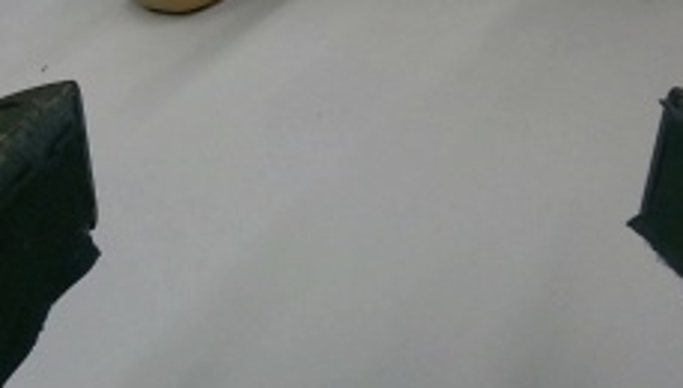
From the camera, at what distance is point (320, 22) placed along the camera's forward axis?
0.931 feet

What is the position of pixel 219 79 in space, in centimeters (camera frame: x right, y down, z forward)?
(-5.1, -4.8, 26.5)

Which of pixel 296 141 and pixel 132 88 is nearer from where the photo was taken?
pixel 296 141

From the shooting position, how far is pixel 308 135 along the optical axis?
0.758 feet

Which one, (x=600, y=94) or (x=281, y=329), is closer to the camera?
(x=281, y=329)

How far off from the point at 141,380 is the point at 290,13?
0.596 feet

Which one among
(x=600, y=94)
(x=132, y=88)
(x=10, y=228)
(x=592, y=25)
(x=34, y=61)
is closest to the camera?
(x=10, y=228)

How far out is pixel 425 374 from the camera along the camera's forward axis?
6.36 inches

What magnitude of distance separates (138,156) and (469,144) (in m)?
0.12

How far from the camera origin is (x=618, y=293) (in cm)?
16.8

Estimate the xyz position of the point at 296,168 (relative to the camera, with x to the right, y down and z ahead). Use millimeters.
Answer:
(-15, -9, 220)

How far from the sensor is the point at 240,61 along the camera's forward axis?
27.2 centimetres

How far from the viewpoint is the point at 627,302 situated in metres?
0.17

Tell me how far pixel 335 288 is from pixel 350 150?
5.6 centimetres

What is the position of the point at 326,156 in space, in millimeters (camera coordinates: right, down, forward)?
(-5, -13, 222)

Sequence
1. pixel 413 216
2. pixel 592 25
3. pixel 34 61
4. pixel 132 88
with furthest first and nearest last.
pixel 34 61 > pixel 132 88 > pixel 592 25 > pixel 413 216

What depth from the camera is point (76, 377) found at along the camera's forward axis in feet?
0.58

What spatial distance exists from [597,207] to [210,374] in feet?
0.39

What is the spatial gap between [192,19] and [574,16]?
6.77 inches

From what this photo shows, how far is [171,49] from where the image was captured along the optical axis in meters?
0.29

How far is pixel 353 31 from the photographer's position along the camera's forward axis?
27.4 centimetres

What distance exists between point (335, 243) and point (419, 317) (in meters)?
0.04

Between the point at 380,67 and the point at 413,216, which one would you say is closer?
the point at 413,216
